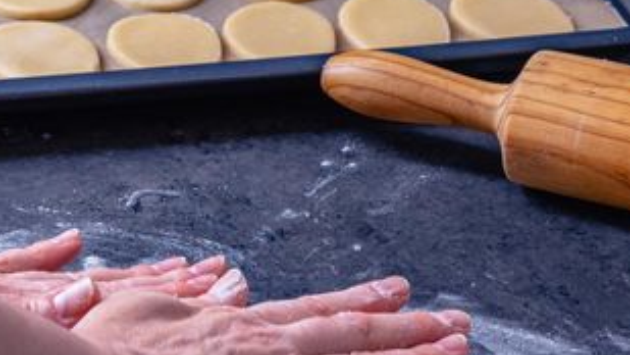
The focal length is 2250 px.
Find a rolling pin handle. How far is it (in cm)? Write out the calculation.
Location: (410, 90)
Endpoints: (323, 74), (496, 109)
Size in pixels = sqrt((496 - 323)^2 + (109 - 74)^2) = 177 px
Real size: about 10.3 cm
Distance from the camera = focal length * real size / size in pixels = 2250 * 10.3 / 177 = 130.9 cm
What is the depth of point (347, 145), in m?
1.351
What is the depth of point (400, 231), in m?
1.271
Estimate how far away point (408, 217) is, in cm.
128.5
